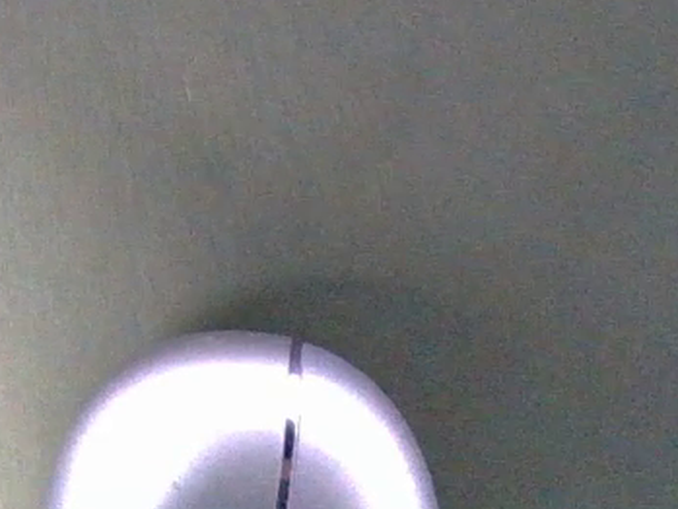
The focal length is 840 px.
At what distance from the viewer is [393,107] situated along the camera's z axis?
0.427 feet

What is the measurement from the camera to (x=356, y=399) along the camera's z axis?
3.89 inches

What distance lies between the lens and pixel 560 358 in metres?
0.134

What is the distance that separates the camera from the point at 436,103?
0.430ft

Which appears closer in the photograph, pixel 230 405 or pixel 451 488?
pixel 230 405

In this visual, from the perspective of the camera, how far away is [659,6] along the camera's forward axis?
0.137 metres

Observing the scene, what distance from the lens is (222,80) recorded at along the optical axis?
12.6 cm

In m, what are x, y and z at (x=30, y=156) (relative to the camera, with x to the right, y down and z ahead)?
(-0.047, -0.015, 0.121)

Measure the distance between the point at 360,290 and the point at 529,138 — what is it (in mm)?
35

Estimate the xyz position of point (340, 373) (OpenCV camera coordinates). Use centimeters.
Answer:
(0.0, 1.4, 10.1)

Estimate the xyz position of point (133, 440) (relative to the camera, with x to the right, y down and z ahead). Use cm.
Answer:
(-2.3, 2.0, 9.2)

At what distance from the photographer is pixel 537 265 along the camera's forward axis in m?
0.134

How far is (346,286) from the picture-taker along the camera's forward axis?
129 mm

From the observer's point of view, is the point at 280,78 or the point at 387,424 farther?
the point at 280,78

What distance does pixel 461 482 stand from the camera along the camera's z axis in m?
0.132

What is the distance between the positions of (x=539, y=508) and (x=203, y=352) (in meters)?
0.063

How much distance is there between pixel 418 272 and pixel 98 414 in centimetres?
5.5

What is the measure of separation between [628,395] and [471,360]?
24mm

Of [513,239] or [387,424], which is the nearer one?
[387,424]

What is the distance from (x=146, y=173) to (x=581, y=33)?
0.232 feet
